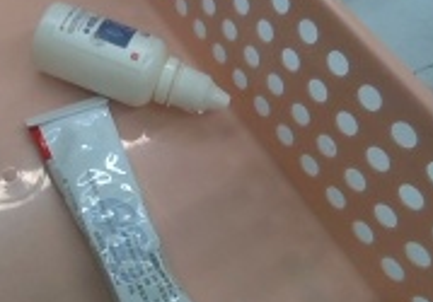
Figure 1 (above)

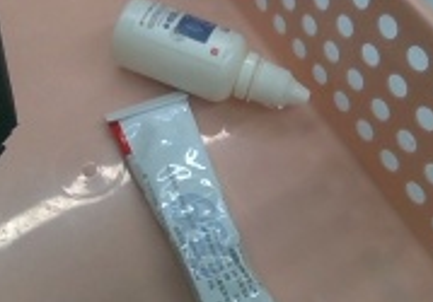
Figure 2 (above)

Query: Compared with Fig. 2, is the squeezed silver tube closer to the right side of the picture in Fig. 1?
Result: no
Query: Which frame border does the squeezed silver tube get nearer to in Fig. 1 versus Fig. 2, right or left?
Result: left
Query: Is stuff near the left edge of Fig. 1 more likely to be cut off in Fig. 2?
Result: no
